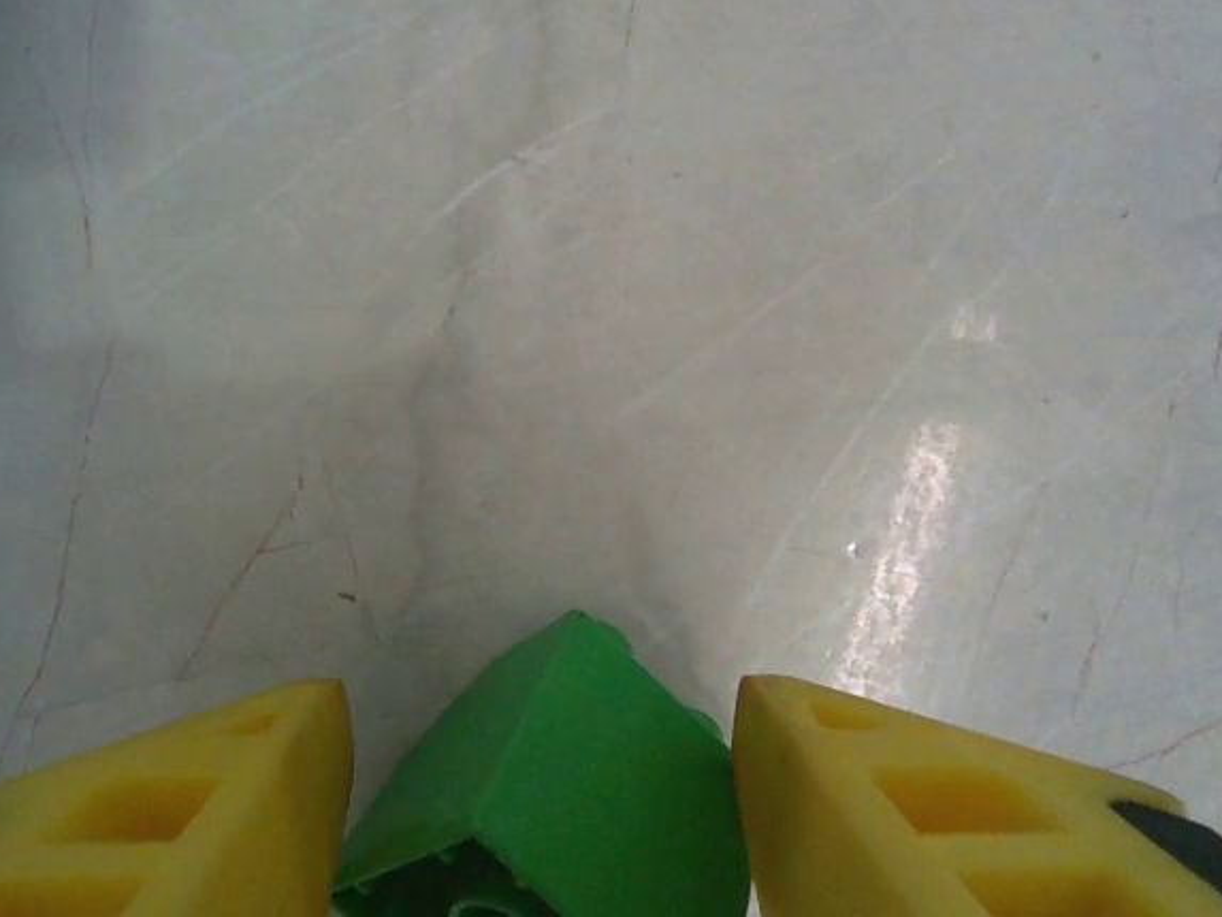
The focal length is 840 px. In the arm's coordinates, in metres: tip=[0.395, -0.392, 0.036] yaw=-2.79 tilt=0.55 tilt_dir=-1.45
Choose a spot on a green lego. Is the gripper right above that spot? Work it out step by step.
Green lego: pixel (568, 790)
Going straight down, the gripper lands at: (541, 725)
Gap right in the image ~ 0.001 m
Gap up in the image ~ -0.003 m
Image right, in the arm's axes = (cos(yaw), sin(yaw)) = (cos(-2.79), sin(-2.79)) = (-0.939, -0.344)
Image up, in the arm's axes = (-sin(yaw), cos(yaw)) = (0.344, -0.939)
Move = gap right * image right + gap up * image up = 0.001 * (-0.939, -0.344) + (-0.003) * (0.344, -0.939) = (-0.002, 0.002) m
Target = tip + move = (0.395, -0.392) + (-0.002, 0.002) = (0.393, -0.390) m
Length of the move = sqrt((-0.002)**2 + 0.002**2) = 0.003 m
Lined up (within 0.02 m)? 0.003 < 0.02, so yes
